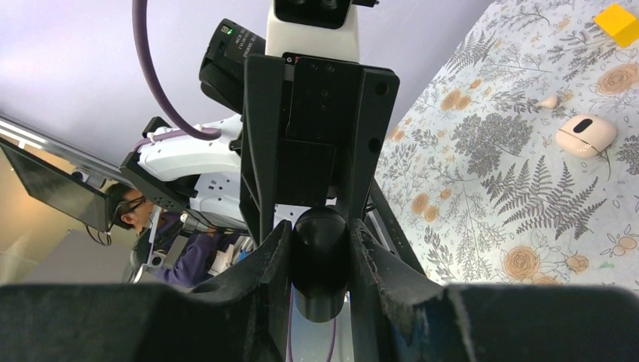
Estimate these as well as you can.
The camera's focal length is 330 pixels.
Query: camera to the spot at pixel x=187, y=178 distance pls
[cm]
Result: 49.1 cm
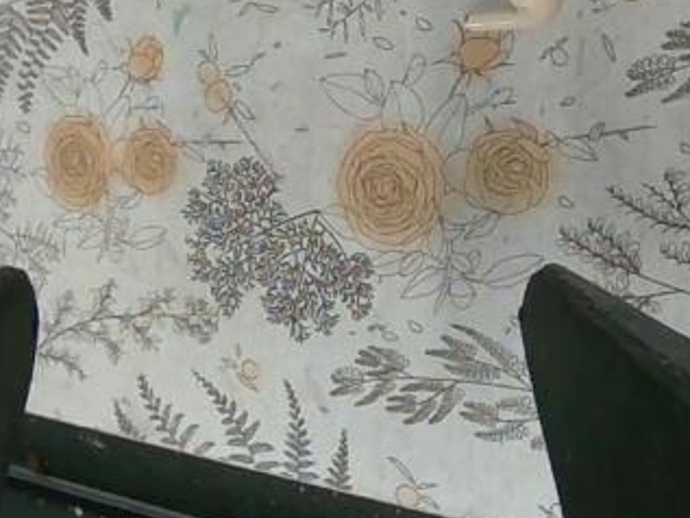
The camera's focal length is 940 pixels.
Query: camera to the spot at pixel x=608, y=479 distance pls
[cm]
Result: 11.6 cm
